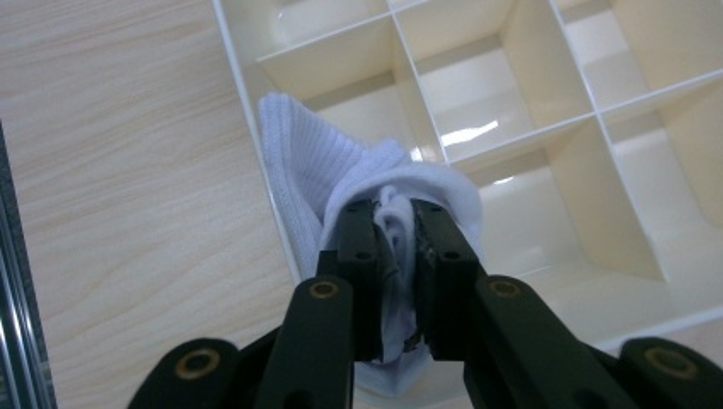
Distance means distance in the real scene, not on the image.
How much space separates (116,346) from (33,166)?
11.1 cm

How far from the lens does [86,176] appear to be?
7.94 inches

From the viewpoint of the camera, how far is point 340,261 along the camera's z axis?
0.247ft

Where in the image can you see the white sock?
(341,179)

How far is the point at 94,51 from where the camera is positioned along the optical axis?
0.681ft

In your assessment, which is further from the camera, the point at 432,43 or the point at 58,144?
the point at 58,144

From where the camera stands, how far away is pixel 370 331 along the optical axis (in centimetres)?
7.7

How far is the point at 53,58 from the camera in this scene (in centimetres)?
20.9

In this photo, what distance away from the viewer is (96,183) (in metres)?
0.201

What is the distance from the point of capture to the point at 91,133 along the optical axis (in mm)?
204

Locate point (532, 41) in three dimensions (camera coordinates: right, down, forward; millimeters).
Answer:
(76, -72, 163)

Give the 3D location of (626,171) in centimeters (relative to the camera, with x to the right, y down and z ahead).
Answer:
(13.0, -1.6, 18.0)

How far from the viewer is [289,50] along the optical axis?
0.487 feet

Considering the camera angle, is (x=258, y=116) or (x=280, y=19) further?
(x=280, y=19)

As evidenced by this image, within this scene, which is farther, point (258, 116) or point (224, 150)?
point (224, 150)

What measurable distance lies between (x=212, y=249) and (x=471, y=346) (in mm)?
154

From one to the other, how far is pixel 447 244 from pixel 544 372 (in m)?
0.033

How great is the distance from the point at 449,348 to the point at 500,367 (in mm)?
21
